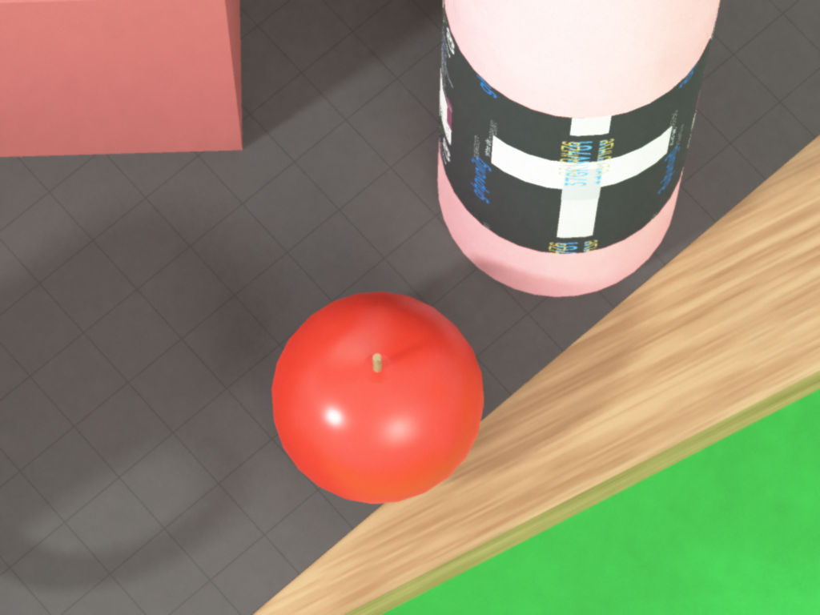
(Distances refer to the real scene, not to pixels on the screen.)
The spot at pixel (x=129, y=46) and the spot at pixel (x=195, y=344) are 4.3 in apart.
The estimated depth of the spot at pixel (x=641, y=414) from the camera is 42.1 in.
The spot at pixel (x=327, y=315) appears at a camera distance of 40.4 in.
